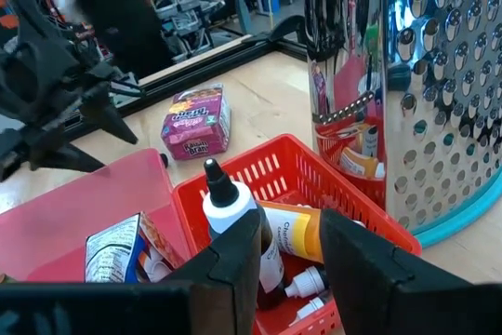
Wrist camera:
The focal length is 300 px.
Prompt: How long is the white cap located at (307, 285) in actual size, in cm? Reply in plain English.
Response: Judging from the image, the white cap located at (307, 285) is about 2.5 cm long.

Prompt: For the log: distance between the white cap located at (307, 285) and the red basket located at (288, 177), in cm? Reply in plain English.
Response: Going straight from the white cap located at (307, 285) to the red basket located at (288, 177) covers 10.3 cm.

